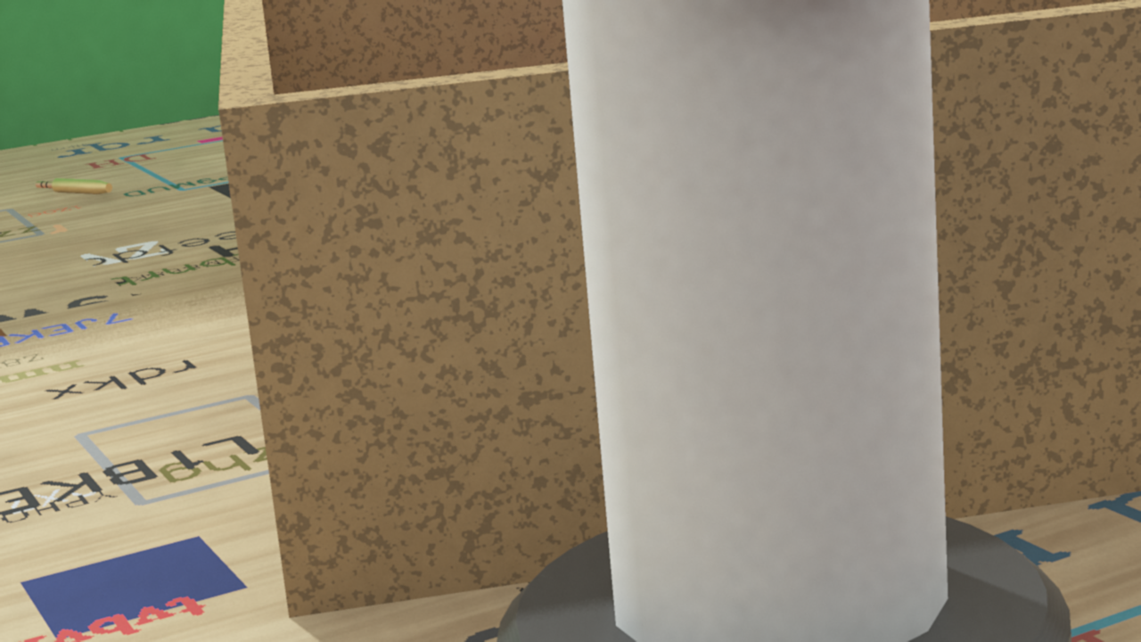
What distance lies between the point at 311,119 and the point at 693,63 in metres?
0.141

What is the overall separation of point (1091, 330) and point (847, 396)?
17.0 cm

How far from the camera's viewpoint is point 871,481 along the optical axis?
1.027ft

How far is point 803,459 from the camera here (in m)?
0.309

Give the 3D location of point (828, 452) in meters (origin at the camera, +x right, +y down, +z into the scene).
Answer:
(0.042, 0.022, 0.309)

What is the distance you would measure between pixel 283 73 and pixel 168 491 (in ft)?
0.996

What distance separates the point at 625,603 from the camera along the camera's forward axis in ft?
1.104

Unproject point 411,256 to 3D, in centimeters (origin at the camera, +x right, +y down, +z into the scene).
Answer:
(-3.6, -1.4, 42.3)

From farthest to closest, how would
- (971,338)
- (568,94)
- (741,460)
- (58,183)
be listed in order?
1. (58,183)
2. (971,338)
3. (568,94)
4. (741,460)

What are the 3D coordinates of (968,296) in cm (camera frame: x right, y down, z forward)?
(9.4, -0.6, 44.9)

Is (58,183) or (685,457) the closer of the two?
(685,457)

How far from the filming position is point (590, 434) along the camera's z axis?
1.449 feet

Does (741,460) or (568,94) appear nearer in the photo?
(741,460)

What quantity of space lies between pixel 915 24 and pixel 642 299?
6.2 cm

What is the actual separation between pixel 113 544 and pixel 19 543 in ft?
0.089

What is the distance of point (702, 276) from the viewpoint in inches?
11.89

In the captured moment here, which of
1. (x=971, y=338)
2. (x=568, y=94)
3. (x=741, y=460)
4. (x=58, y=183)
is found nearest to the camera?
(x=741, y=460)

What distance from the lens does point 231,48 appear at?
0.504m

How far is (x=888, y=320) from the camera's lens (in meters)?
0.309

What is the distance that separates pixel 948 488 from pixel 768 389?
0.557 feet

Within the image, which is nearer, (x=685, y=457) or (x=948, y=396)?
(x=685, y=457)

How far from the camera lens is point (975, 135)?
438mm

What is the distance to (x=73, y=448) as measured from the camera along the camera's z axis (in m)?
0.571
